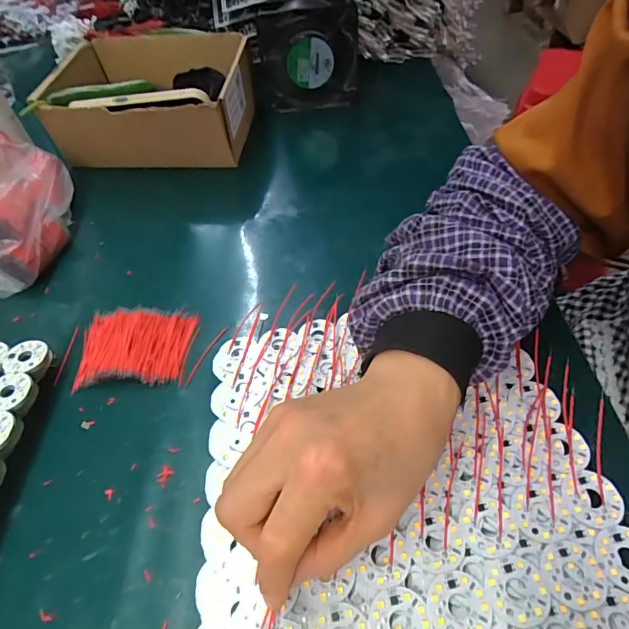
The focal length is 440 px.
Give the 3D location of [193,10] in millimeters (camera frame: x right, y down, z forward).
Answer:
(-226, -569, 824)

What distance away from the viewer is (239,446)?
287 millimetres

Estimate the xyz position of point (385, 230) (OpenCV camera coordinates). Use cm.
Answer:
(7.3, -8.7, 45.6)

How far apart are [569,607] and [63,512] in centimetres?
30.1

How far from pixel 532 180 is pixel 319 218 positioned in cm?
22.5

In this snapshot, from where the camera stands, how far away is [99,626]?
0.249m

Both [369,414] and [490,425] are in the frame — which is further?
[490,425]

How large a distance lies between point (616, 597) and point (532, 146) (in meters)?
0.268

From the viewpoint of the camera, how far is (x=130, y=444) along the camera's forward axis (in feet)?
1.043

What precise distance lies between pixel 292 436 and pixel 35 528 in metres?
0.208

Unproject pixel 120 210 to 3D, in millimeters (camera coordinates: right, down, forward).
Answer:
(-216, -116, 490)

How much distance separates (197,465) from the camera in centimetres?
30.4

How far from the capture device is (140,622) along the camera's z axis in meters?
0.248

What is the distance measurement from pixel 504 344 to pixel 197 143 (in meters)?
0.402

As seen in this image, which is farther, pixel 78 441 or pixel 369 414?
pixel 78 441

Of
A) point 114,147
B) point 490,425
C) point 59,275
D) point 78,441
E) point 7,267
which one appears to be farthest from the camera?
point 114,147

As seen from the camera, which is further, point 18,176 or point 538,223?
point 18,176

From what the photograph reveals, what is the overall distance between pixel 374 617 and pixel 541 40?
8.182 feet

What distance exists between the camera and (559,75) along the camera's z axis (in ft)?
3.660

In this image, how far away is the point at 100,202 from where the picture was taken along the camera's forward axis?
50.5 cm

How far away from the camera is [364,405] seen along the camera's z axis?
21.9cm

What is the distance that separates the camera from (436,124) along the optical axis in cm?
69.0

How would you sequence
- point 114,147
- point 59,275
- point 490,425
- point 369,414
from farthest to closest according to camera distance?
point 114,147
point 59,275
point 490,425
point 369,414
